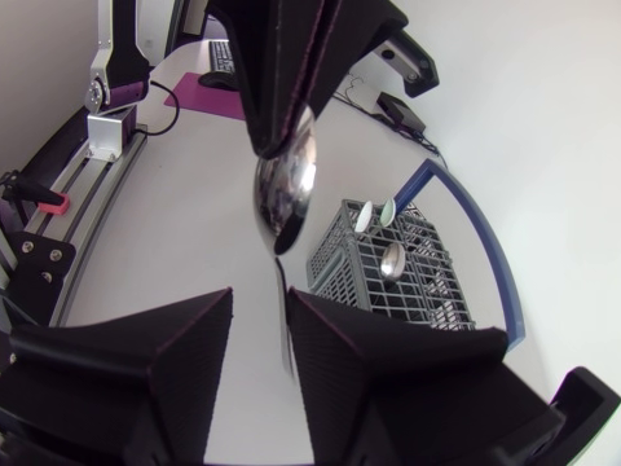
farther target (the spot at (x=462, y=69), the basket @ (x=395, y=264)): The spot at (x=462, y=69).
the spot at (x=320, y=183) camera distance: 55.8 cm.
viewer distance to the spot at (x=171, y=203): 38.1 cm.
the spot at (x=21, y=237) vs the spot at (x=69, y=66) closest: The spot at (x=21, y=237).
